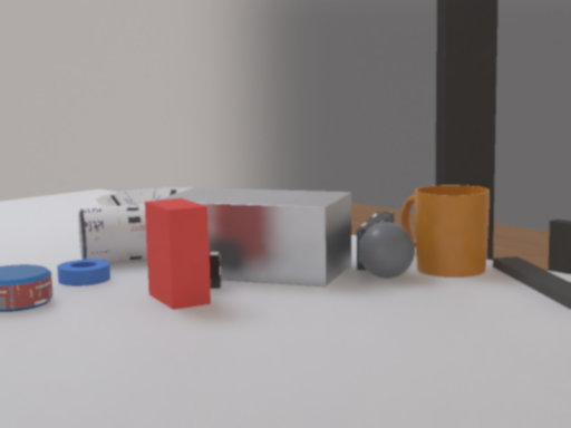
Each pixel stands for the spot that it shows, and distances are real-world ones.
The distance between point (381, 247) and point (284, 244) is 11.3 centimetres.
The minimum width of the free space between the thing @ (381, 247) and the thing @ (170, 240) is 19.6 centimetres.
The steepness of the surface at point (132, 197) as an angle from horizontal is 54 degrees.
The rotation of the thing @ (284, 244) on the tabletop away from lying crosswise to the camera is 19 degrees.
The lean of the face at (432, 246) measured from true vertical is 2 degrees.
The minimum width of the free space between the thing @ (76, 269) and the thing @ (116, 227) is 2.4 centimetres.
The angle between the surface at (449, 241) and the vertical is 2 degrees.
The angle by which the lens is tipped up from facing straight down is 80 degrees.
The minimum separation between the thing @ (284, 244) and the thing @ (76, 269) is 5.6 centimetres.
